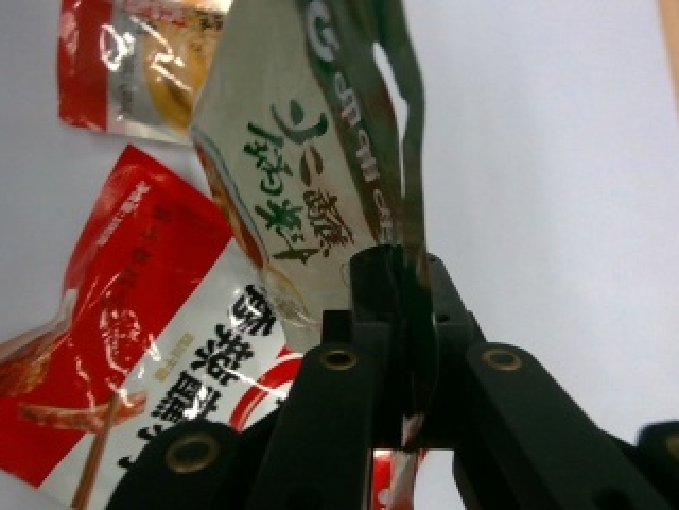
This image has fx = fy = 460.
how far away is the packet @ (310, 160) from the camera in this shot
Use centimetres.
11.1 centimetres

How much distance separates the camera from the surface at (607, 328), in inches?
12.6 inches

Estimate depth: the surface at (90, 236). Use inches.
8.8 inches

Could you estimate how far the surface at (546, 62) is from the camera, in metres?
0.332 metres

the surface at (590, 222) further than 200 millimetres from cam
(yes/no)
yes

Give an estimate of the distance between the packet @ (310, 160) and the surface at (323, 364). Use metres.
0.059 metres

